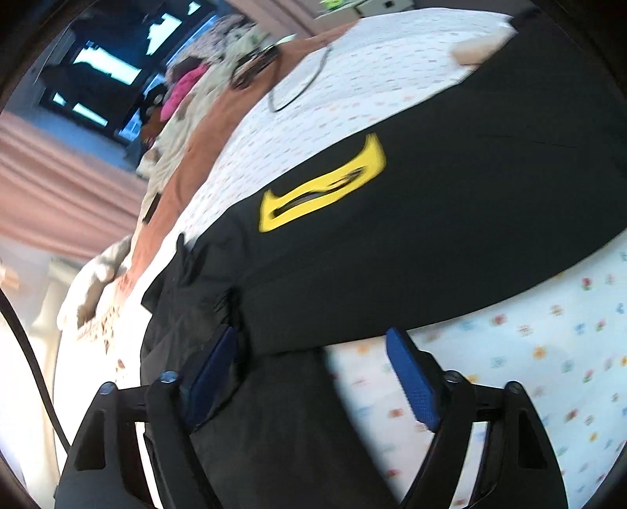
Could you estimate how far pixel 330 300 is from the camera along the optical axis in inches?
6.76

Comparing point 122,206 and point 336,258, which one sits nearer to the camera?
point 336,258

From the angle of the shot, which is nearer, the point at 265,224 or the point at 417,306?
the point at 417,306

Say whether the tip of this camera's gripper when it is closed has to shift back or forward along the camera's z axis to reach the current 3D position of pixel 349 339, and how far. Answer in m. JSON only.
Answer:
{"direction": "forward", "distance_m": 0.029}

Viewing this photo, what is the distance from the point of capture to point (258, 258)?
240 mm

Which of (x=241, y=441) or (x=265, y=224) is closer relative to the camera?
(x=241, y=441)

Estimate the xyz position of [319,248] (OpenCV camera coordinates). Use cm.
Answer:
(1.1, -1.3, 19.1)

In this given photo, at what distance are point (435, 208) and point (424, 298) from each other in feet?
0.185

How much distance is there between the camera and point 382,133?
18.3 cm

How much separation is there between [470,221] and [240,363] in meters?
0.222

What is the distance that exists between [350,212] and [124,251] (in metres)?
1.092

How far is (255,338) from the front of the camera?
20.8 centimetres

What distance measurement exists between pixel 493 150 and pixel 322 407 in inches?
8.48

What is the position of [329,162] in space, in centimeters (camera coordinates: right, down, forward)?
(2.3, -9.9, 21.8)

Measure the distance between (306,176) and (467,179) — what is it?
15.5 centimetres

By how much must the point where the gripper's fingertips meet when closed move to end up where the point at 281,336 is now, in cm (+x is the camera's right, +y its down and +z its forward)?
(-2.1, 2.2, 6.2)

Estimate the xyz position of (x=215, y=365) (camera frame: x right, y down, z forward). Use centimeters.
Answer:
(-3.5, 3.9, 8.3)

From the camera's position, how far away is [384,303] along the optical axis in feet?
0.485

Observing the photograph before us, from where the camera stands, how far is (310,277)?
18.8 cm

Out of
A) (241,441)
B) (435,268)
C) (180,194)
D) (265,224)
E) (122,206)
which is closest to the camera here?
(435,268)

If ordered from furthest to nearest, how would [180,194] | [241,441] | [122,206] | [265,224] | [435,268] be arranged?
[122,206] > [180,194] > [265,224] > [241,441] > [435,268]

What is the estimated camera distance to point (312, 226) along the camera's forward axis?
7.92 inches

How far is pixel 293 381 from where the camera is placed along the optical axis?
0.174 metres

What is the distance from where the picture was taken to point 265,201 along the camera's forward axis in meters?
0.266

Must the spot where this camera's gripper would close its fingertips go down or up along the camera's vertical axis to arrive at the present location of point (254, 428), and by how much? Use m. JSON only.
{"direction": "down", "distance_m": 0.108}

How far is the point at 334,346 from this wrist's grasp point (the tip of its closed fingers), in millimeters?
52

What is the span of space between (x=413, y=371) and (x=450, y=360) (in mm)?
63
